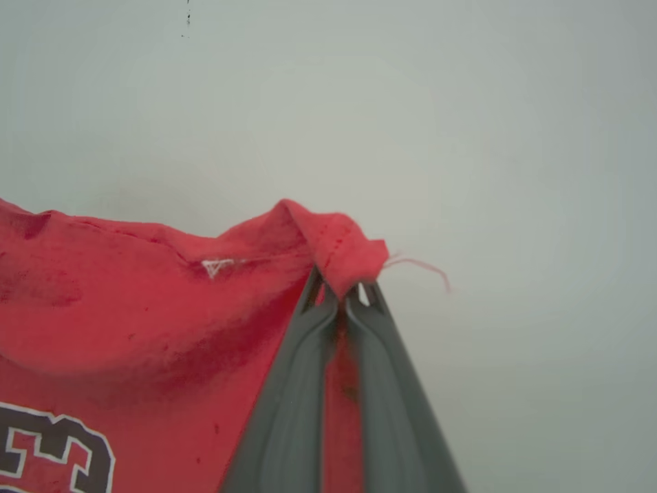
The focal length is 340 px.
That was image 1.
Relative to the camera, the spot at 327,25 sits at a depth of 15 in.
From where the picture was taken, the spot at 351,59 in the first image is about 15 in away.
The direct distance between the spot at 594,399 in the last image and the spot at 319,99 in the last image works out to 17 in.
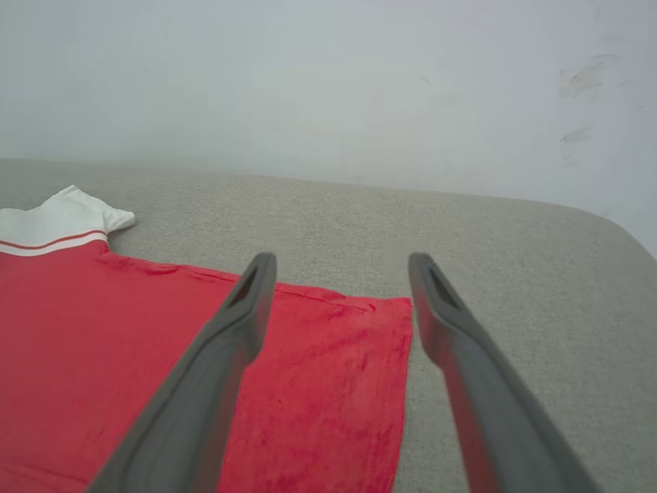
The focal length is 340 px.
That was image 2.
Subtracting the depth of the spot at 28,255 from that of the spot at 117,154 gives 15 in.
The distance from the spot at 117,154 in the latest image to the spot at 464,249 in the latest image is 28 in.
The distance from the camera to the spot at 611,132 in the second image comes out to 20 in.
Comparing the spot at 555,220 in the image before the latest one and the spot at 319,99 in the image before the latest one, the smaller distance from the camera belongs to the spot at 555,220 in the image before the latest one.
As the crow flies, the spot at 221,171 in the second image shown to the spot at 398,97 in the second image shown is 15 in.
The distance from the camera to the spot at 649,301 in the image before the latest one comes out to 11 in.
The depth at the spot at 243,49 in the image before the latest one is 17 in.
